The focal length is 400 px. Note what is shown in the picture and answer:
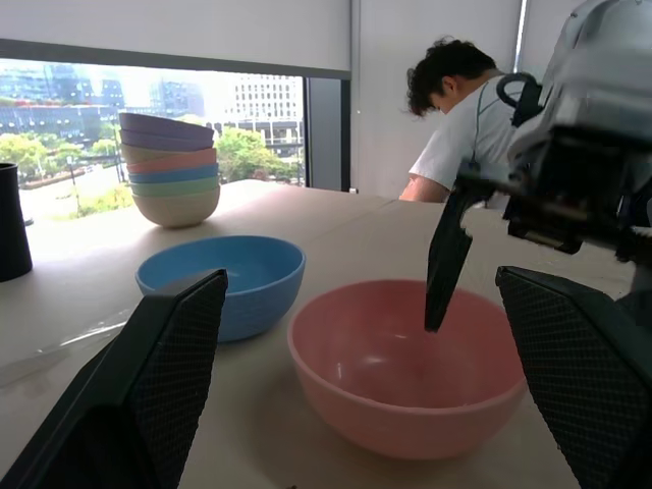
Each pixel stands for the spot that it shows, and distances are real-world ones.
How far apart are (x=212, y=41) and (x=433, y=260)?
2.835ft

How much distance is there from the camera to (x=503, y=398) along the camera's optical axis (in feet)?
0.558

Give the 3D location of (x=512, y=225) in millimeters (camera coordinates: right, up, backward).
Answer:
(91, 10, -194)

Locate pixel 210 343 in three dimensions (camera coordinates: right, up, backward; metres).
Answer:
(-0.026, -0.022, -0.089)

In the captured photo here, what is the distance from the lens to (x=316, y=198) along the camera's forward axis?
2.614ft

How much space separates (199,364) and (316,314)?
19.0 cm

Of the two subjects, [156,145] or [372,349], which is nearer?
[372,349]

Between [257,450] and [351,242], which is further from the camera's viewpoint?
[351,242]

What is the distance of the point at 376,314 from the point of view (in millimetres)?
289

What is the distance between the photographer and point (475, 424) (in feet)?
0.567

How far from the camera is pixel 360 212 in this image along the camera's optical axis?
68.3 cm

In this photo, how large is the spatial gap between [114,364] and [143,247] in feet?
1.766

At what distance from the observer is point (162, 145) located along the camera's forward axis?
55.7 cm

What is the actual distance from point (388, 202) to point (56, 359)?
1.908 ft

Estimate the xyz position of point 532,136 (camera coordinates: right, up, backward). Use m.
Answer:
(0.092, 0.049, -0.177)

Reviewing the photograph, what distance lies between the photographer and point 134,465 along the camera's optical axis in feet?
0.202

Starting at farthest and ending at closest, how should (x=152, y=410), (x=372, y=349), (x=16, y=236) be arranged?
(x=16, y=236) > (x=372, y=349) > (x=152, y=410)

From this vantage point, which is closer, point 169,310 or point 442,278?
point 169,310

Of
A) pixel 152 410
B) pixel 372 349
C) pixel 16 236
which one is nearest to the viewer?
pixel 152 410

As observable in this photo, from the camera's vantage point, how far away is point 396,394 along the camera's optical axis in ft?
0.816

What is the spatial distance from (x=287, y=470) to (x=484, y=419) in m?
0.099

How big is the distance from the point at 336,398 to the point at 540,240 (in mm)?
122

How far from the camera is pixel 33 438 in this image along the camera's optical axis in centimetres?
5.5
